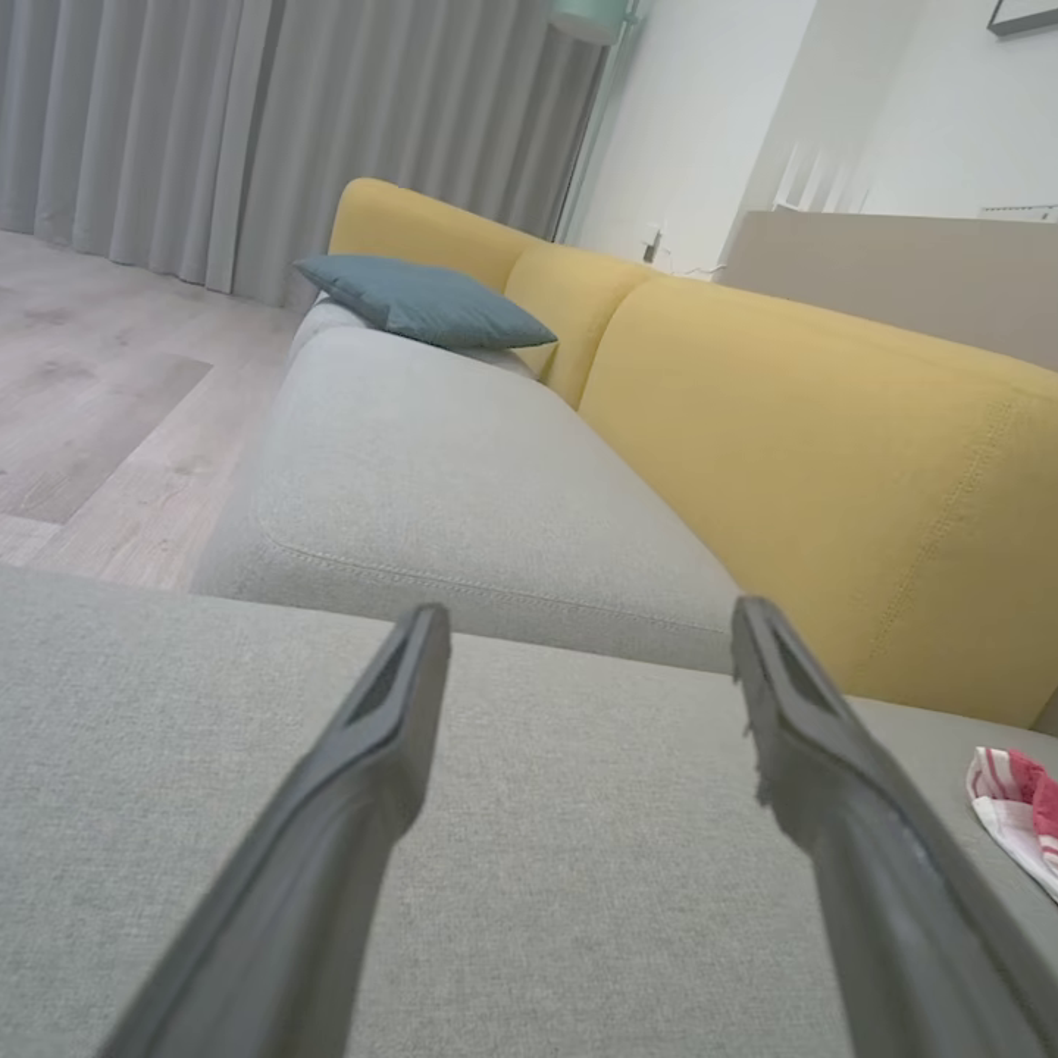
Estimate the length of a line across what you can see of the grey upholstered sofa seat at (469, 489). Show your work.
Real size: about 52.0 cm
Edges: (249, 456), (680, 521)
Size in the image = sqrt((680 - 249)^2 + (521 - 456)^2) = 436 px
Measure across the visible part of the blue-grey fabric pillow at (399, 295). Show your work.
Real size: about 65.5 cm
Edges: (297, 268), (556, 338)
Size in the image = sqrt((556 - 297)^2 + (338 - 268)^2) = 268 px
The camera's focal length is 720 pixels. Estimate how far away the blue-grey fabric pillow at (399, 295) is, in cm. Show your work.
Depth = focal length * real size / size in the image = 720 * 65.5 / 268 = 176.0 cm
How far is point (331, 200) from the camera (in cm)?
326.2
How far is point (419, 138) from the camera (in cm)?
325.7
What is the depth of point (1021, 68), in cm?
141.9
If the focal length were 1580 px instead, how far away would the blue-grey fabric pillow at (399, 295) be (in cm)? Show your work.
Depth = focal length * real size / size in the image = 1580 * 65.5 / 268 = 386.2 cm
